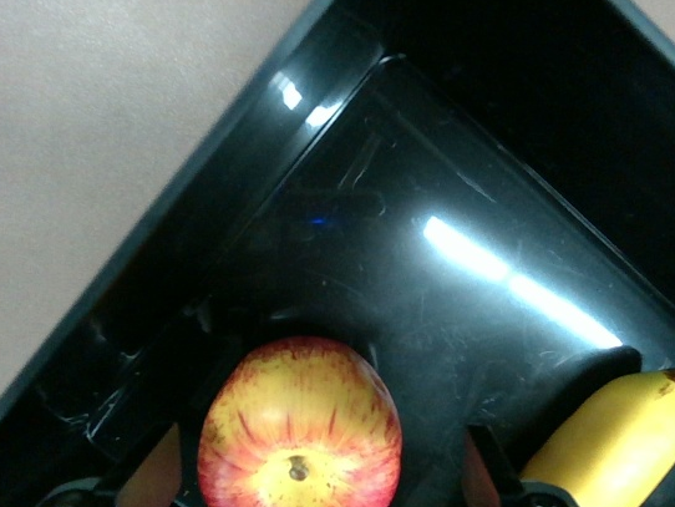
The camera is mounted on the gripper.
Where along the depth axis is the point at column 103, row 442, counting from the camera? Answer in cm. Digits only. 21.3
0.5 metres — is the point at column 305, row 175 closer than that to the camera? yes
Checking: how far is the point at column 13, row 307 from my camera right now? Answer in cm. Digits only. 21.0
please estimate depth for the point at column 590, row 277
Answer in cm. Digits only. 21.3
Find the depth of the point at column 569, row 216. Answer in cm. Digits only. 21.0
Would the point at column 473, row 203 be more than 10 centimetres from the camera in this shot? yes
